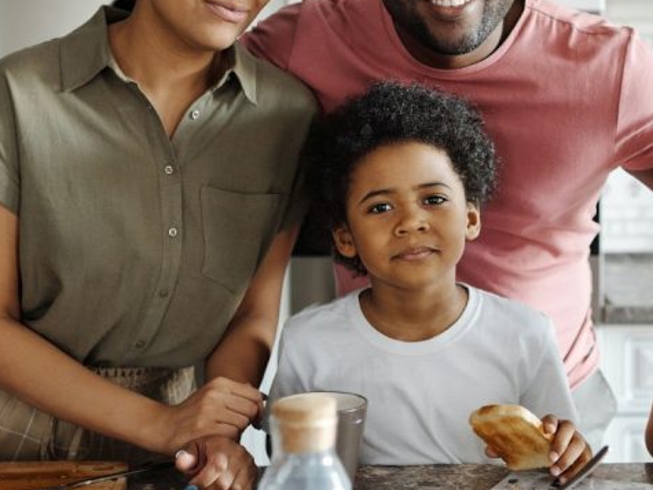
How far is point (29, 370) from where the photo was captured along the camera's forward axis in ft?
5.23

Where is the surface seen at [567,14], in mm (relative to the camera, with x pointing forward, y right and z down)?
(1918, 393, -378)

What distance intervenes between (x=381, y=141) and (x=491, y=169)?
7.7 inches

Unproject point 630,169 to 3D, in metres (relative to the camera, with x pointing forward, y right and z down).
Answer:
(1.96, 0.51, -0.13)

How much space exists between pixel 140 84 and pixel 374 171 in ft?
1.15

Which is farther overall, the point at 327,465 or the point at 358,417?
the point at 358,417

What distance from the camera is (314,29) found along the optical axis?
1.95m

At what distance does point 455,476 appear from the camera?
142cm

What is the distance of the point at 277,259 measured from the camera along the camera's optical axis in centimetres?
177

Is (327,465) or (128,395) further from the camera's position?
(128,395)

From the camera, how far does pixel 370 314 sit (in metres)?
1.75

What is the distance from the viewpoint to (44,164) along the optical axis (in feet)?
5.35

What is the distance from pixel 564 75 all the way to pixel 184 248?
2.08 ft

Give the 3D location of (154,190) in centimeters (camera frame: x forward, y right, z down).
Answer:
(167, -23, -8)

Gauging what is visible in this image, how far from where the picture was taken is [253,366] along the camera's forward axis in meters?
1.70

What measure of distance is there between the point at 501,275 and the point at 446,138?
0.92 ft

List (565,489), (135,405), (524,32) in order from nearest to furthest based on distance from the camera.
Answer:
(565,489)
(135,405)
(524,32)

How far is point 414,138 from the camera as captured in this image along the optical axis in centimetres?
169

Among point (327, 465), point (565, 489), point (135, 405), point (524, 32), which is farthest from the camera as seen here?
point (524, 32)

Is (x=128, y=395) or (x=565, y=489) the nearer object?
(x=565, y=489)

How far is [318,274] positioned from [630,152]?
41.7 inches

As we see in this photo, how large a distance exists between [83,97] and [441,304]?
0.58 meters

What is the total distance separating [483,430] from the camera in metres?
1.40
